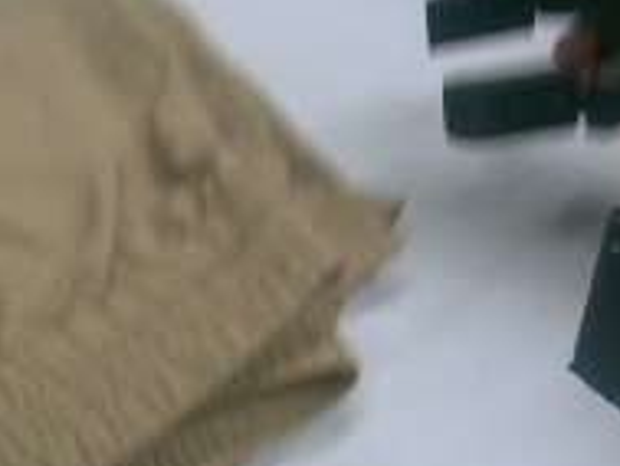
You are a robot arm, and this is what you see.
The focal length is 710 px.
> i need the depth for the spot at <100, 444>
0.177 metres, roughly.
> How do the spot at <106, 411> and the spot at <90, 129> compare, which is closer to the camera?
The spot at <106, 411> is closest.
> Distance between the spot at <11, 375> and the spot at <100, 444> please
The distance is about 0.033 metres.
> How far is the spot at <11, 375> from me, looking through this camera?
It's roughly 0.185 metres from the lens.
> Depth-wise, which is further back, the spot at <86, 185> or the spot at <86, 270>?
Looks like the spot at <86, 185>.
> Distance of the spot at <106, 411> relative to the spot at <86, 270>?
Looks like 0.070 metres.
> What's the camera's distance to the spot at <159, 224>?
It's about 0.260 metres away.
